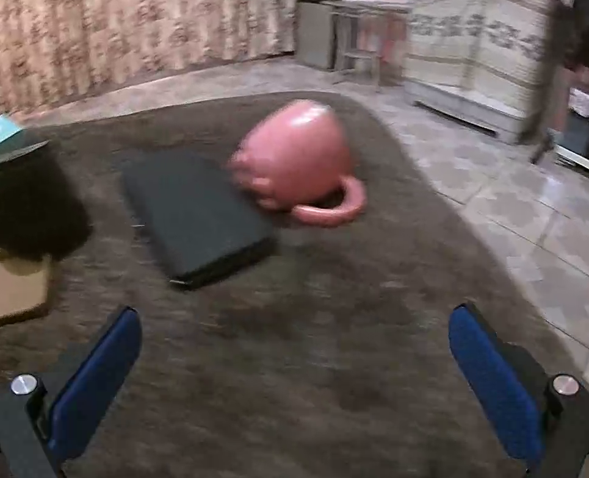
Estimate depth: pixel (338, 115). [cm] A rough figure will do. about 42 cm
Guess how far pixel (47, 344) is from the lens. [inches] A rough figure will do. about 7 in
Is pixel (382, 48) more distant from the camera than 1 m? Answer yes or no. yes
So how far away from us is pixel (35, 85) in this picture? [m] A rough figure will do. about 1.72 m
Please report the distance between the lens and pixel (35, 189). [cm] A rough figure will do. about 22 cm
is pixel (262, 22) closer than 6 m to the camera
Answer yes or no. yes
